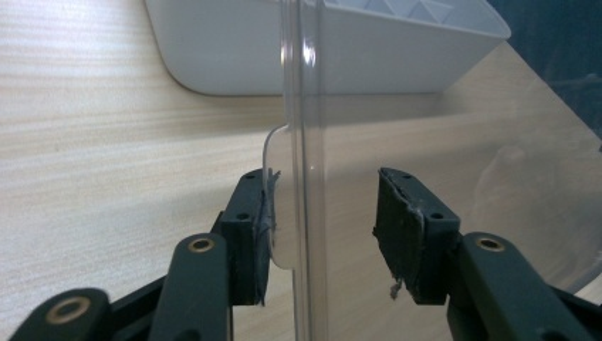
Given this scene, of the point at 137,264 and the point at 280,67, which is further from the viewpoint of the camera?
the point at 280,67

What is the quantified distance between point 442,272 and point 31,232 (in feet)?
0.51

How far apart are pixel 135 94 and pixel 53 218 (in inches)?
3.26

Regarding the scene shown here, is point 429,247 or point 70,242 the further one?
point 70,242

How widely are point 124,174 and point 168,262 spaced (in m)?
0.05

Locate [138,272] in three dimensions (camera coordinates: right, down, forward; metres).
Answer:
(-0.072, 0.045, 0.135)

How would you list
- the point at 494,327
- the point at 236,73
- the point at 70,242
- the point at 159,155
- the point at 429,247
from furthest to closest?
the point at 236,73 > the point at 159,155 > the point at 70,242 > the point at 429,247 > the point at 494,327

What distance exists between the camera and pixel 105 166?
153mm

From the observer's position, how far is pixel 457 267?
70 millimetres

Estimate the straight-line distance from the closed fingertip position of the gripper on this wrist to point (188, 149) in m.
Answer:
0.10

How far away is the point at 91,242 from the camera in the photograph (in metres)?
0.13

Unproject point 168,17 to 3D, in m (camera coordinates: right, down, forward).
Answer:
(-0.070, -0.081, 0.162)

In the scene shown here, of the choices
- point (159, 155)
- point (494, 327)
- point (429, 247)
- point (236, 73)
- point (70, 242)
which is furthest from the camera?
point (236, 73)

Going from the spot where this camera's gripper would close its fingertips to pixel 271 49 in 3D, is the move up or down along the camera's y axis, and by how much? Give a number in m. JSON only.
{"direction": "up", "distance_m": 0.079}

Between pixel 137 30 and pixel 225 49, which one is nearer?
pixel 225 49

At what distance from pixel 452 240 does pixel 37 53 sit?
0.22 m

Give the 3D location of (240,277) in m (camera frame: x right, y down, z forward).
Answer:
(-0.015, 0.026, 0.075)

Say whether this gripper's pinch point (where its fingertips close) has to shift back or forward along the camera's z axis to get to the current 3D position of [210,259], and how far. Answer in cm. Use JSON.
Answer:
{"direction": "back", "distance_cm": 5.1}

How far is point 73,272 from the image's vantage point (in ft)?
0.41

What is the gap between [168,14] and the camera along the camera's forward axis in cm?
16.1

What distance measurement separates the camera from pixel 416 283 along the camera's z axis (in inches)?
2.99

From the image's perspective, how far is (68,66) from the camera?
173 mm

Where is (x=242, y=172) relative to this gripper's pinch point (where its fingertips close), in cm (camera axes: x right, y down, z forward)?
(-4.5, -0.6, 7.1)

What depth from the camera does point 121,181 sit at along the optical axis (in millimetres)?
152

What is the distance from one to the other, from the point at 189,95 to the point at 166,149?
4.5 cm

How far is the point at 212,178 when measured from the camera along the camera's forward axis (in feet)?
0.57

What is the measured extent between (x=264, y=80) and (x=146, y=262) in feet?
0.42
